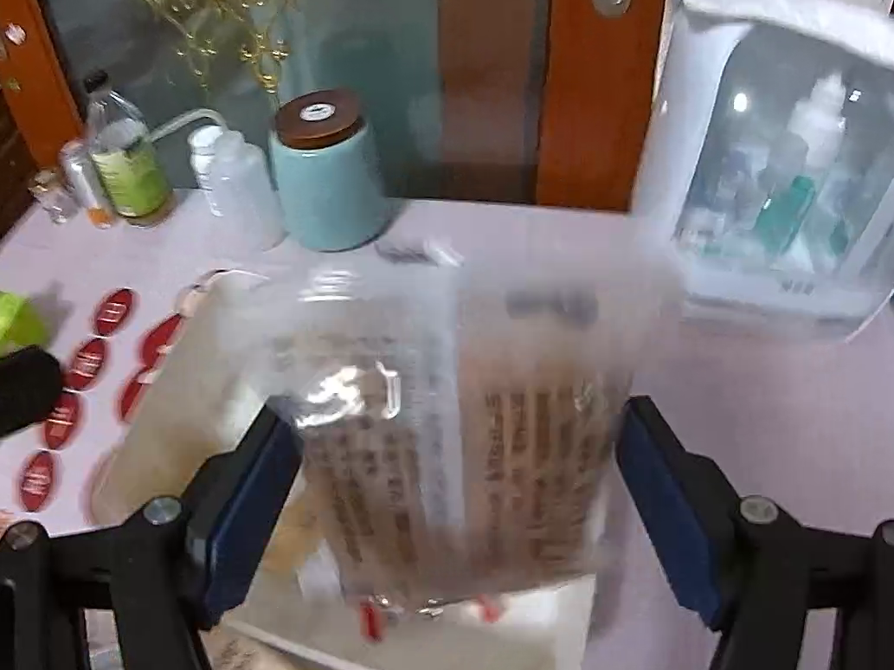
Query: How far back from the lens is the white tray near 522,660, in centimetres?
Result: Approximately 27.1 cm
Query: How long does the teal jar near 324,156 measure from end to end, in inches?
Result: Approximately 6.3 in
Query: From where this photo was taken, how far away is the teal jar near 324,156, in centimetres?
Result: Approximately 45.3 cm
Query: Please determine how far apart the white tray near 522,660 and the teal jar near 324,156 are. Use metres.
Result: Approximately 0.428 m
